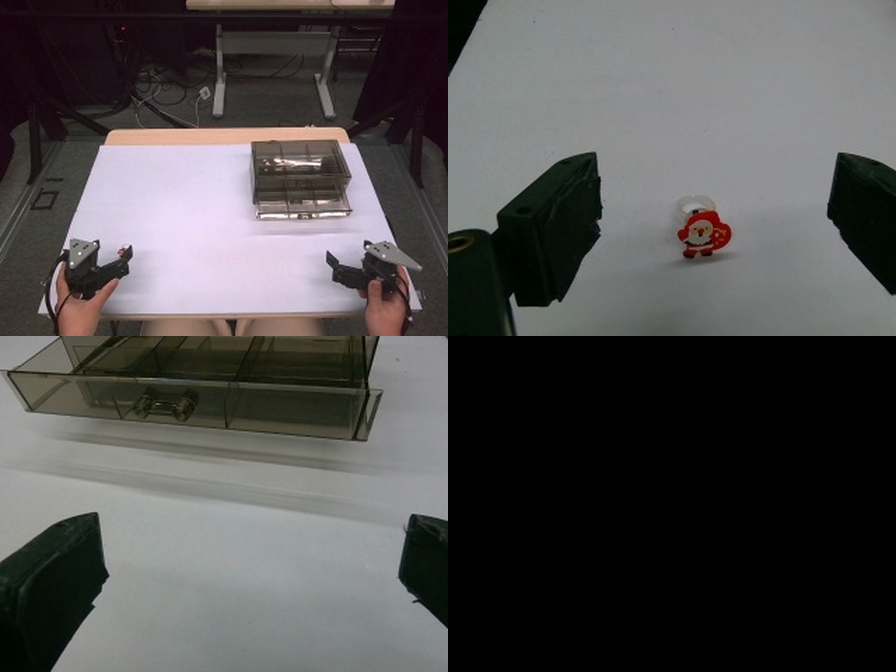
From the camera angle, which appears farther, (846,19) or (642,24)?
(846,19)

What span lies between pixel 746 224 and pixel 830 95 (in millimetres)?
143

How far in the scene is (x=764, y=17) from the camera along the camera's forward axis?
1.032ft

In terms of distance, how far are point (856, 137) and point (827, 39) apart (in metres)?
0.14

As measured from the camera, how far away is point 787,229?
0.522ft

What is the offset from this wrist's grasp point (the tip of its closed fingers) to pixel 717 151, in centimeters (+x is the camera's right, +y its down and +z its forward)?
(1.1, -1.2, 8.3)

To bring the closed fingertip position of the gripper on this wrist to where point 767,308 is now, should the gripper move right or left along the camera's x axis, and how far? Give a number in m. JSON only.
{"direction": "right", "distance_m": 0.024}

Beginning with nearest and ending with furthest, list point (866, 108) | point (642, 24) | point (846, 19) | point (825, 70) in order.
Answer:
point (866, 108) < point (825, 70) < point (642, 24) < point (846, 19)

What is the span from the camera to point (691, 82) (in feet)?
0.79

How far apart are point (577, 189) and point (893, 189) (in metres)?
0.08

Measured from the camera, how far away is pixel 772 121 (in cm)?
21.3

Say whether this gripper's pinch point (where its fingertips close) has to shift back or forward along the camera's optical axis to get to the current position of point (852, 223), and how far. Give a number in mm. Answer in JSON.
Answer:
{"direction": "back", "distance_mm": 22}

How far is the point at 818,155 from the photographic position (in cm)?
19.3

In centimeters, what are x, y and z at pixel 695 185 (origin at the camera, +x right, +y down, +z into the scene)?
(1.4, 1.0, 17.6)

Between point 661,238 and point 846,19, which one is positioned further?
point 846,19

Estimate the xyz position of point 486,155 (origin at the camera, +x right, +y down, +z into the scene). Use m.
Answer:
(-0.108, -0.007, 0.186)

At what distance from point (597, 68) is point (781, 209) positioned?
179mm

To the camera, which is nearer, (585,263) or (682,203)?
(585,263)

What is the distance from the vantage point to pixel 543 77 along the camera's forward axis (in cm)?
23.8

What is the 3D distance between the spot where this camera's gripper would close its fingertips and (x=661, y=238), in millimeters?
60

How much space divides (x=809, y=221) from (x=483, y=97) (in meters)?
0.23

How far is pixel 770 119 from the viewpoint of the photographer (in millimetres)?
214

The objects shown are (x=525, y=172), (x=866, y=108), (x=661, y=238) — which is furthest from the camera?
(x=866, y=108)

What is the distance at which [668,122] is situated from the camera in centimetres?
20.9

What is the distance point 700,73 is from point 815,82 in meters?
0.10

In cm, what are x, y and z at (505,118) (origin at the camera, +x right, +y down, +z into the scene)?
(-10.8, -3.3, 20.8)

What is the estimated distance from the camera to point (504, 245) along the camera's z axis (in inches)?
2.79
